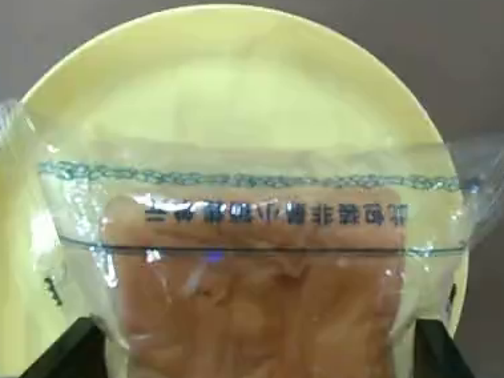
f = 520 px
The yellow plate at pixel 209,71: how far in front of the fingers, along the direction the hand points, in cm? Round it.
Approx. 6 centimeters.
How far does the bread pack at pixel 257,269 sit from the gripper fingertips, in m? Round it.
Approx. 0.03 meters.
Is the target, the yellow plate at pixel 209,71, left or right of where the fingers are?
Left.
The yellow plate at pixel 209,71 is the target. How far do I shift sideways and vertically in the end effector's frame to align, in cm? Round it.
Left: 3 centimeters, then up: 8 centimeters.
